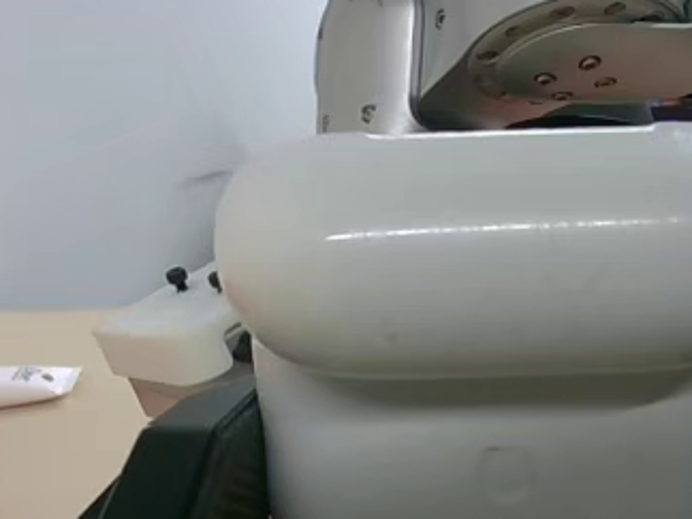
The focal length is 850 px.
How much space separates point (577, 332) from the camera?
0.236 ft

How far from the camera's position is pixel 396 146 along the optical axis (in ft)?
0.267

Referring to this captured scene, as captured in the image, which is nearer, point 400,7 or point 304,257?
point 304,257

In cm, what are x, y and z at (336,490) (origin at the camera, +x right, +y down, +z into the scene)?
(-0.1, 2.3, 8.2)

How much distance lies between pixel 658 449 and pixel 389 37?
0.155 metres

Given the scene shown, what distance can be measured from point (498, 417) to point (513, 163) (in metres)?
0.024

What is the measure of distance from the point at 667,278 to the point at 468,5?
0.140 m

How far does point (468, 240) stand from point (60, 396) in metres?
0.572

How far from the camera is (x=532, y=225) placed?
7.2 centimetres

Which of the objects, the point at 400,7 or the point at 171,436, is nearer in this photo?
the point at 171,436

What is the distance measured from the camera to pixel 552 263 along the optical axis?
0.071 meters

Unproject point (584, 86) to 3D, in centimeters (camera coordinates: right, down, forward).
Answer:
(5.7, -4.2, 20.4)

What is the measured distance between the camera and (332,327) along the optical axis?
0.075 m

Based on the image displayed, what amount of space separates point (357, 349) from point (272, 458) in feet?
0.063

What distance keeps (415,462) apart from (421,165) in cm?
2.8

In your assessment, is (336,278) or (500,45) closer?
(336,278)

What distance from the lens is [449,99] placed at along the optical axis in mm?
210

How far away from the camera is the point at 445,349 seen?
7.4cm

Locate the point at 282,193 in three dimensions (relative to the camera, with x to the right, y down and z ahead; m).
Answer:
(-0.006, -0.006, 0.079)

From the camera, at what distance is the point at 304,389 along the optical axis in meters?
0.082

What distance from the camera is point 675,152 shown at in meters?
0.076
